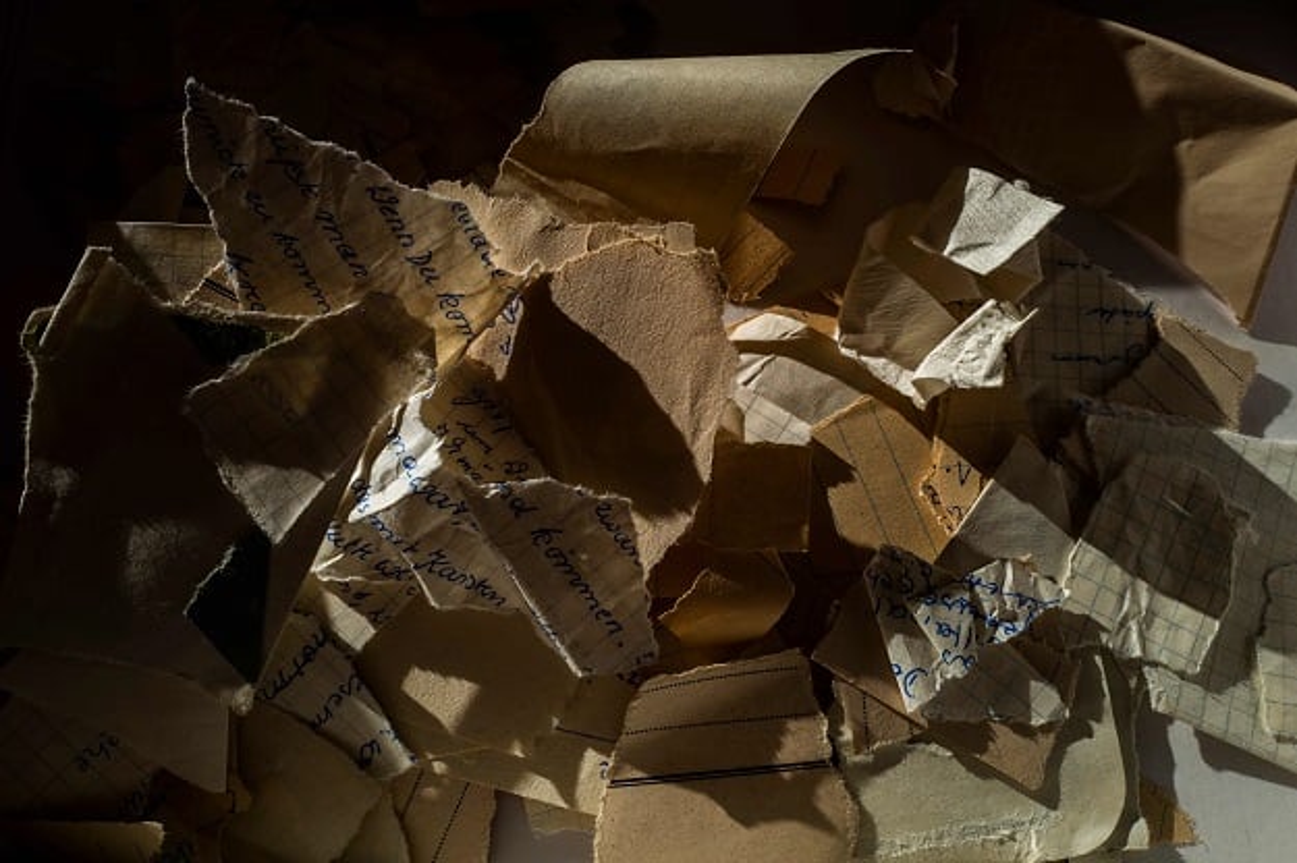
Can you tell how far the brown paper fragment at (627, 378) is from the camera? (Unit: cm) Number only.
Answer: 43
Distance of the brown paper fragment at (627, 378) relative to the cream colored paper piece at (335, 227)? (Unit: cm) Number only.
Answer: 7
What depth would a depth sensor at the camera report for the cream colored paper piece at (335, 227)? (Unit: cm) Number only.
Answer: 41
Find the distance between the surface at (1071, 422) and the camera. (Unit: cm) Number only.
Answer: 45
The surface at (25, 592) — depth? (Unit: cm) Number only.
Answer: 40
